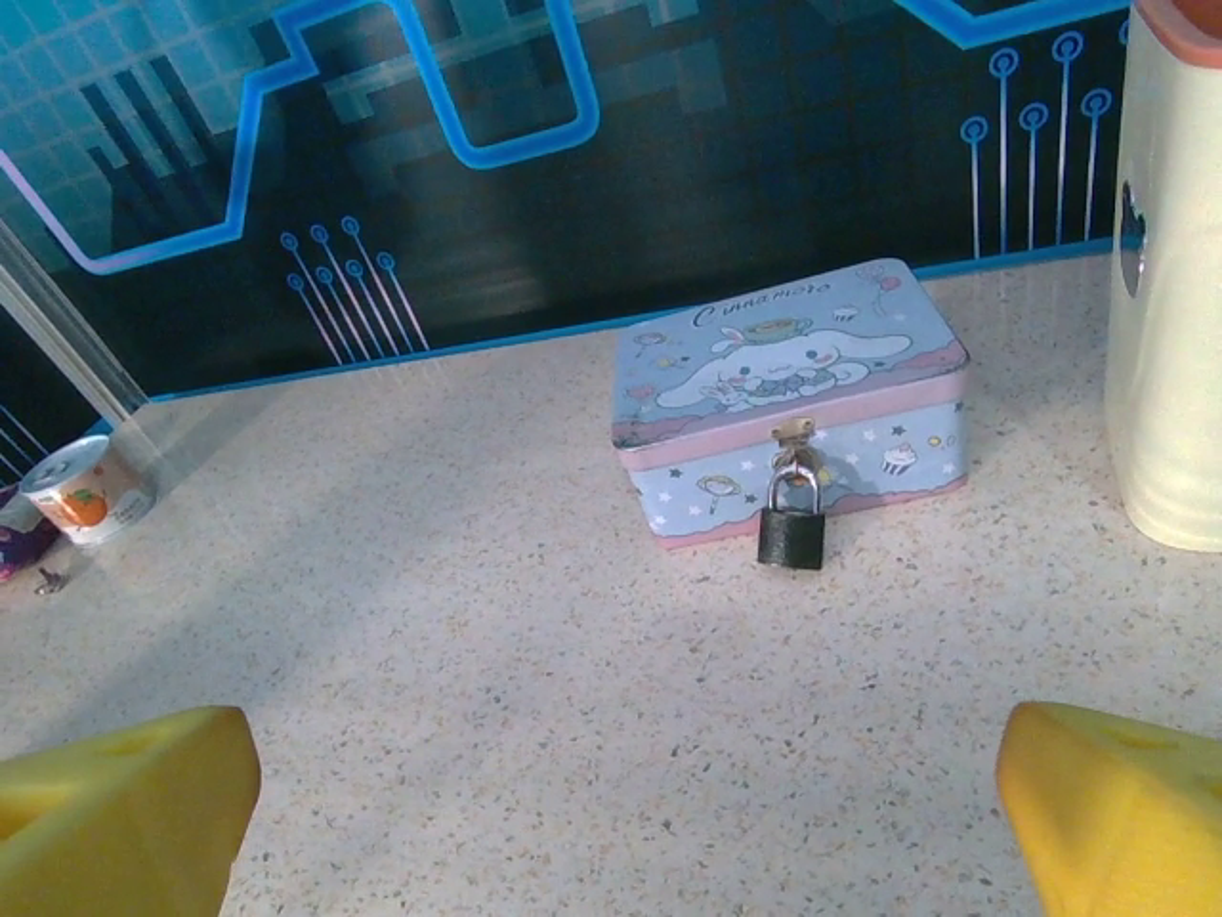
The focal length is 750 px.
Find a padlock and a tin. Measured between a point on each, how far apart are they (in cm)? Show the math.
Padlock: pixel (791, 533), depth ≈ 36.5 cm
Tin: pixel (850, 348), depth ≈ 37.6 cm
Offset across the image ≈ 9.8 cm
Depth offset = 37.6 - 36.5 = 1.1 cm
Total distance = sqrt(offset across the image^2 + depth offset^2) = sqrt(9.8^2 + 1.1^2) = 9.9 cm
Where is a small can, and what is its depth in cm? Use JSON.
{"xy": [83, 486], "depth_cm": 59.5}
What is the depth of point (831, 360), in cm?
37.3
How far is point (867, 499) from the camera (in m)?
0.39
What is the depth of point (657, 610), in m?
0.38
